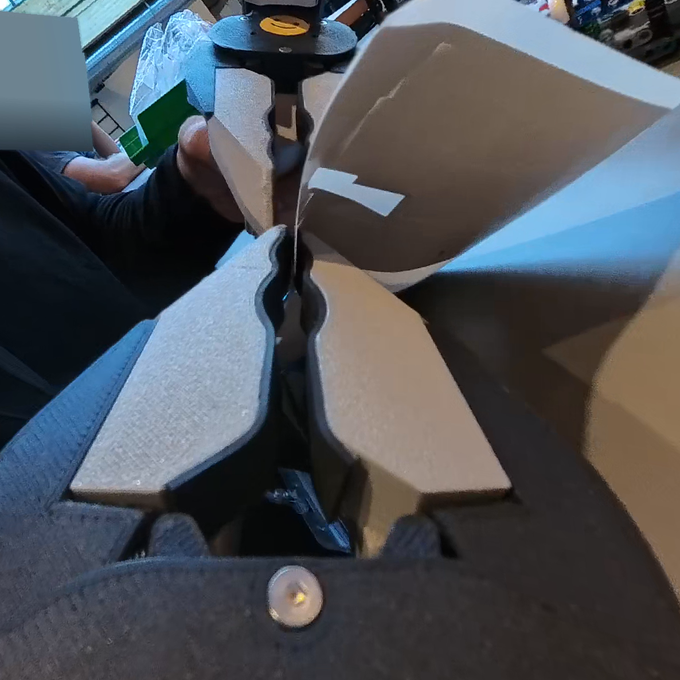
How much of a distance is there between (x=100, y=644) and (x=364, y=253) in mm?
127

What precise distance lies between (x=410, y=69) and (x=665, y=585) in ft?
0.296

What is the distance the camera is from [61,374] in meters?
0.253

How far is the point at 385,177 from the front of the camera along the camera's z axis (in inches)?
4.67

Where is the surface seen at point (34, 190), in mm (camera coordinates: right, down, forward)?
(-252, -125, 341)

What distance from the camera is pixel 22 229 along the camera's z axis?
10.62 inches

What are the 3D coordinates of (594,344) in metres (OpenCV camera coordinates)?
(0.089, -0.001, 0.177)

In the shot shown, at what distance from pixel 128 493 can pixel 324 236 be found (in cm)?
10.1

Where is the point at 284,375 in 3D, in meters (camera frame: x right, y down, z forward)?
(-0.035, 0.018, 0.276)

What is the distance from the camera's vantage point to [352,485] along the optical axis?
7.5 cm

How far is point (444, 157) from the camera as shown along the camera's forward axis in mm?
111

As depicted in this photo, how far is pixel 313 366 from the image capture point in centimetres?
8.7

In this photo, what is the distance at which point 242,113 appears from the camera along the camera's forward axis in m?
0.171

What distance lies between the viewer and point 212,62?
0.194 meters

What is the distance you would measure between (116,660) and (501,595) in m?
0.040

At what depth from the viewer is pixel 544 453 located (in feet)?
0.252

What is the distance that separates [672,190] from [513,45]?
15.9cm
